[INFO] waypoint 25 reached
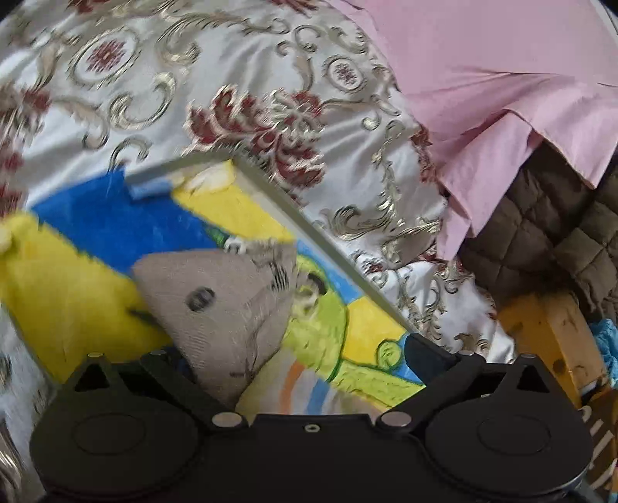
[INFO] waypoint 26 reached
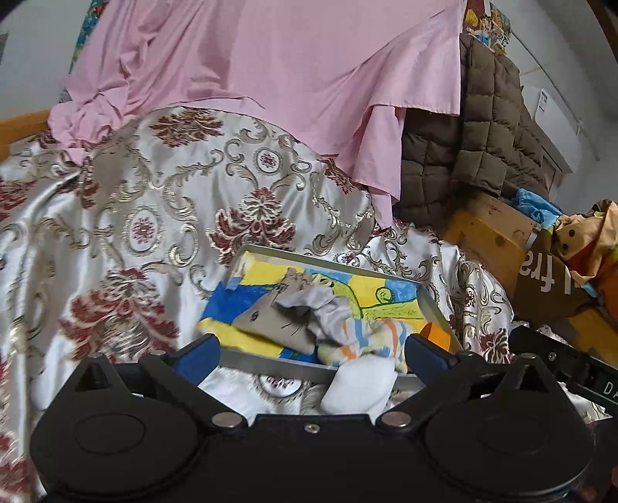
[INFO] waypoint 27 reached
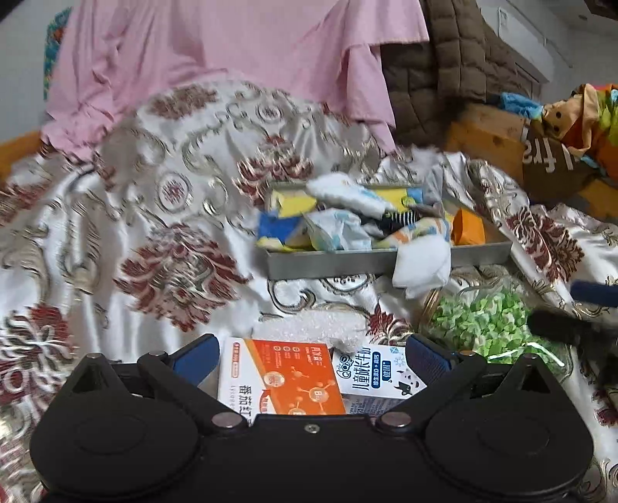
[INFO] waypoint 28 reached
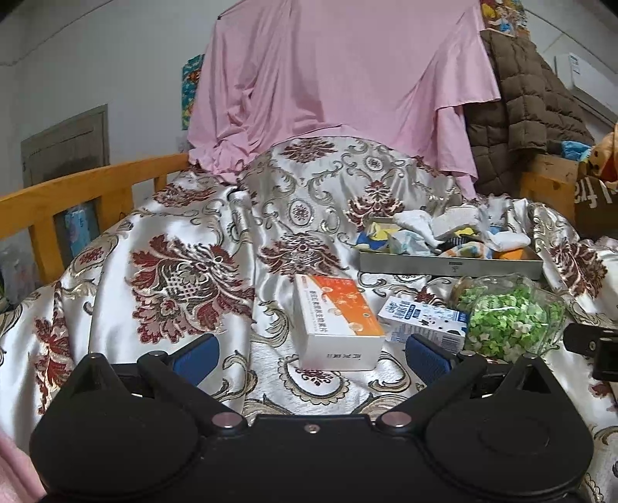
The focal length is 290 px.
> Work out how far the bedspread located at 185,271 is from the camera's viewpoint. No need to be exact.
11 in.
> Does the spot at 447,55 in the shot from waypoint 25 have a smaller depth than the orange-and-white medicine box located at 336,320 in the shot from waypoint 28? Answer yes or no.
No.
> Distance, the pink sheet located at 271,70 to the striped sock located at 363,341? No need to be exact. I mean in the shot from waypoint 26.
33 in.
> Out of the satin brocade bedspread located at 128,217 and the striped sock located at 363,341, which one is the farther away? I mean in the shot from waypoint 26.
The satin brocade bedspread.
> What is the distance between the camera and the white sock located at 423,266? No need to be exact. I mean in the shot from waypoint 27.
12 in.
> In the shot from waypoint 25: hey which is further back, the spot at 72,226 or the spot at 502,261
The spot at 502,261.
